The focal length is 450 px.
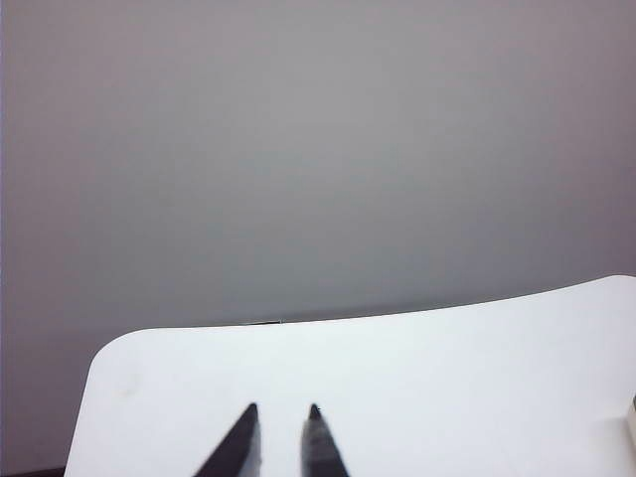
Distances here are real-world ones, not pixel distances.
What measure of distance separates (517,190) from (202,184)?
572 millimetres

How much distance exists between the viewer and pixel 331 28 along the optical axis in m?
0.63

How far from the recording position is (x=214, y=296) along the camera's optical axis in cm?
84.9

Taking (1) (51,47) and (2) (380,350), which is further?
(1) (51,47)

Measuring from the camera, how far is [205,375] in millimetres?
434

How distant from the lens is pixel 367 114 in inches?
27.88

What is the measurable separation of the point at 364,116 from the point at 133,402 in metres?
0.51

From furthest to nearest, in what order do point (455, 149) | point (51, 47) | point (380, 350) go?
1. point (455, 149)
2. point (51, 47)
3. point (380, 350)

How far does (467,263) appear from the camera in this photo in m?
0.92

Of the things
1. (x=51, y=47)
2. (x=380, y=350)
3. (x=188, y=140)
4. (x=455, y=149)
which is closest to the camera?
(x=380, y=350)

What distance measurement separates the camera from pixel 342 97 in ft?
2.24

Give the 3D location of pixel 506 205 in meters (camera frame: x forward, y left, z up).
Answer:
(0.865, -0.344, 0.066)

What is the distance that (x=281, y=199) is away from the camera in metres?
0.76

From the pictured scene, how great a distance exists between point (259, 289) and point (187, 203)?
0.739 ft

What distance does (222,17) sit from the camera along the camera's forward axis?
0.59 metres

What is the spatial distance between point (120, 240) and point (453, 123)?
1.910ft

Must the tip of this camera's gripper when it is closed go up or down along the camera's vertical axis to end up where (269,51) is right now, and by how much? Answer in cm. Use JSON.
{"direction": "up", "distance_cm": 29.9}

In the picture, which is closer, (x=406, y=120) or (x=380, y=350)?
(x=380, y=350)

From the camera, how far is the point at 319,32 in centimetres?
62.7

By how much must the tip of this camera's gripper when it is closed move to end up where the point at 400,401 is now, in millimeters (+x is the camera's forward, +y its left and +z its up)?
(324, -78, -112)

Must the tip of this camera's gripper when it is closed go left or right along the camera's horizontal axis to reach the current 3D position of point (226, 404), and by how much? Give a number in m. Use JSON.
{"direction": "left", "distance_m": 0.080}

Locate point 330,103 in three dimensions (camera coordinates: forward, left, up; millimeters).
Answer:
(685, -6, 206)

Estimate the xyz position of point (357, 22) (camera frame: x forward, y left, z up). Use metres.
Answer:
(0.631, -0.043, 0.303)

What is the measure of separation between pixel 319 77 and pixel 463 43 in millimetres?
223

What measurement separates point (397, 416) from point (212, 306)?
0.54m

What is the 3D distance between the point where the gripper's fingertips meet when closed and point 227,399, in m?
0.34

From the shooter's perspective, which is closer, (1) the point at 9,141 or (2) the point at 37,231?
(1) the point at 9,141
